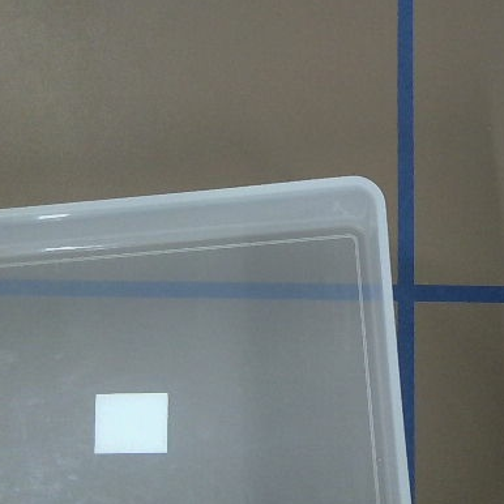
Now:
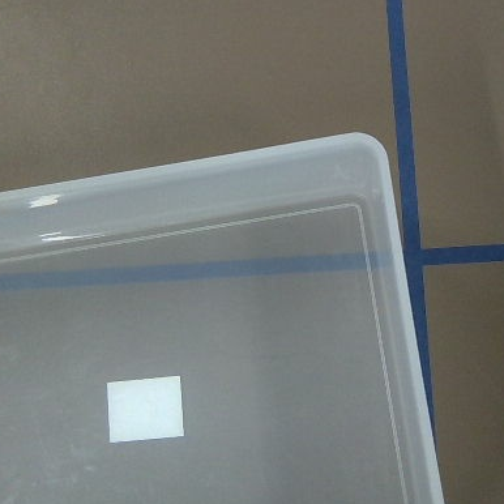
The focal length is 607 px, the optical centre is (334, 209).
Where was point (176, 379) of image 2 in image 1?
[164, 395]
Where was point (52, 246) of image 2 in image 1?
[53, 255]
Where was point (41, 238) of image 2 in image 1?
[42, 247]
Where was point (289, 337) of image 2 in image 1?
[278, 362]
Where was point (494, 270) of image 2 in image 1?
[484, 311]
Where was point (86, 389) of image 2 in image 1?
[75, 399]
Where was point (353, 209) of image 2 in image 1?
[349, 240]
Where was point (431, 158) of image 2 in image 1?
[430, 195]
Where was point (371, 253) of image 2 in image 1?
[365, 285]
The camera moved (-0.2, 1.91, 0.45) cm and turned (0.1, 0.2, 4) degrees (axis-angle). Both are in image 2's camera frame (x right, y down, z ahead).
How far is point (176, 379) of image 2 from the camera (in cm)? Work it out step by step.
In image 1: (164, 395)
Lens distortion: small
Without the rotation = (164, 395) rotated by (-0.1, -0.2, -4) degrees = (175, 408)
Disparity in y = 408 − 379 = 29 px
Pixels from centre = 408 − 209 = 199 px
Depth = (focal length × move down − pixels from centre × move ahead) ÷ disparity = (607 × 1.91 − 199 × 0.45) ÷ 29 = (1159.37 − 89.55) ÷ 29 = 1069.82 ÷ 29 = 36.9 cm
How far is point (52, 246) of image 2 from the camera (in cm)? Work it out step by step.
In image 1: (53, 255)
Lens distortion: small
Without the rotation = (53, 255) rotated by (-0.1, -0.2, -4) degrees = (54, 276)
Disparity in y = 276 − 246 = 30 px
Pixels from centre = 276 − 209 = 67 px
Depth = (focal length × move down − pixels from centre × move ahead) ÷ disparity = (607 × 1.91 − 67 × 0.45) ÷ 30 = (1159.37 − 30.15) ÷ 30 = 1129.22 ÷ 30 = 37.6 cm
